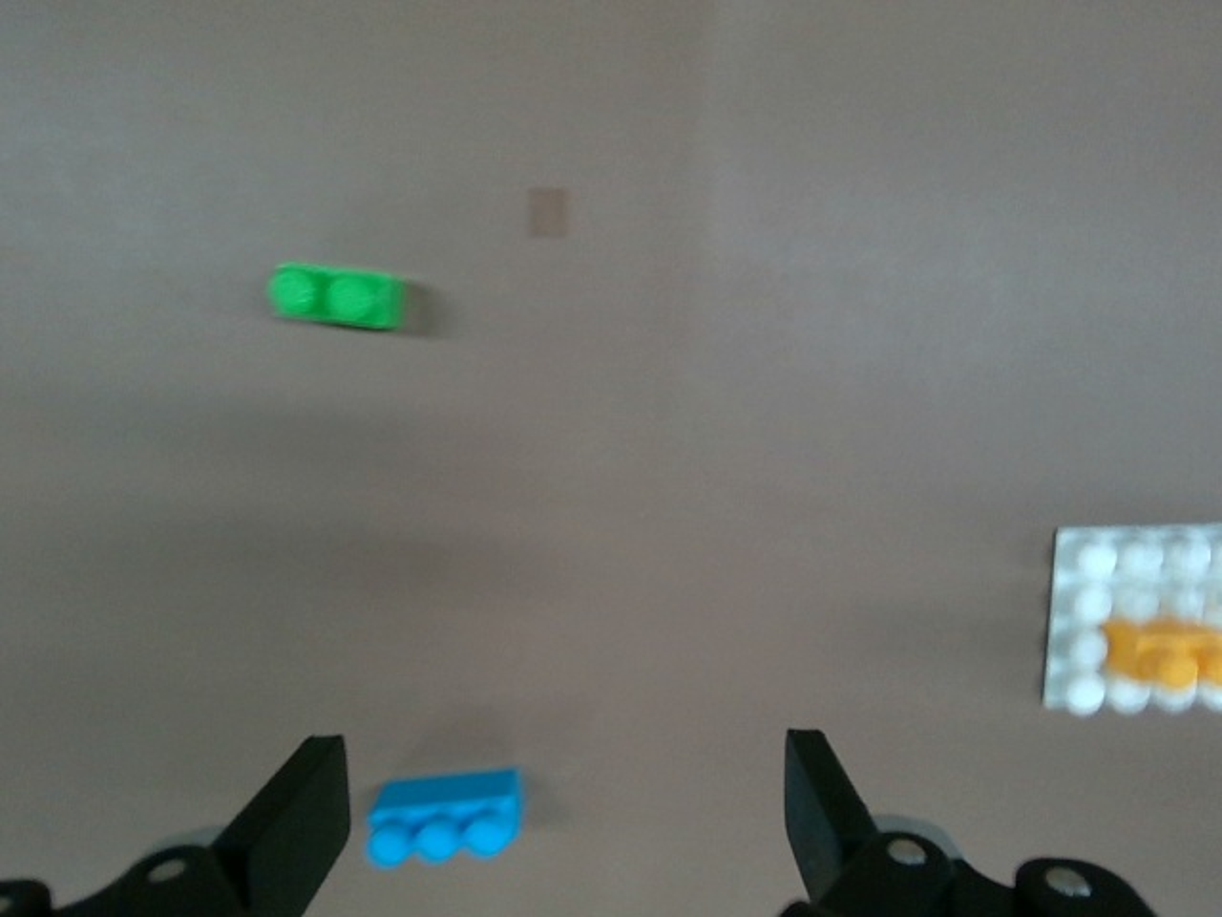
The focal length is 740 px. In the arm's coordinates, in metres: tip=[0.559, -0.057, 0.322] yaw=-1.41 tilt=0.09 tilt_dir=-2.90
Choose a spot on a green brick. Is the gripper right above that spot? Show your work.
Green brick: at (338, 295)
Going straight down, the gripper lands at: (597, 471)
Gap right in the picture ≈ -0.142 m
Gap up in the picture ≈ 0.115 m
Picture right, in the arm's axes = (cos(yaw), sin(yaw)) = (cos(-1.41), sin(-1.41)) = (0.160, -0.987)
Picture up, in the arm's axes = (-sin(yaw), cos(yaw)) = (0.987, 0.160)
Move = gap right * picture right + gap up * picture up = -0.142 * (0.160, -0.987) + 0.115 * (0.987, 0.160) = (0.091, 0.159) m
New position = tip + move = (0.559, -0.057) + (0.091, 0.159) = (0.650, 0.102) m
Length of the move = sqrt(0.091^2 + 0.159^2) = 0.183 m
Lined up (within 0.02 m)? 0.183 >= 0.02, so no
